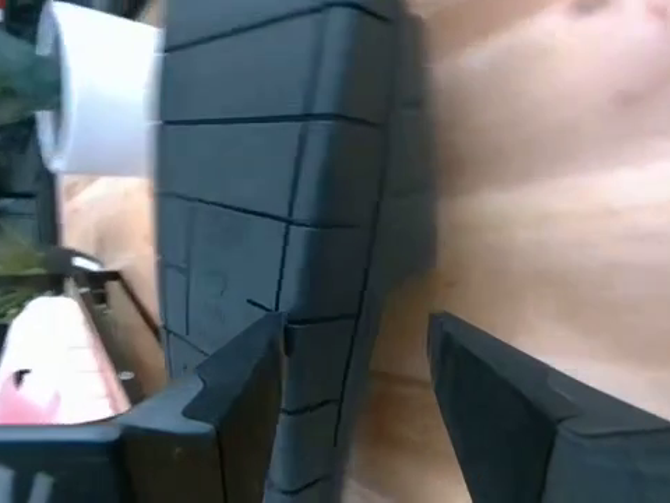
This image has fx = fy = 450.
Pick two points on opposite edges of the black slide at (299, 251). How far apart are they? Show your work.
Physical size ≈ 10.0 cm
Endpoints: (159, 251), (432, 251)
Apparent size = 432 − 159 = 273 px
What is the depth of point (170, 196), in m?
0.165
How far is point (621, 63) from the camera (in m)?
0.110
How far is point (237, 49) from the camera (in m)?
0.133
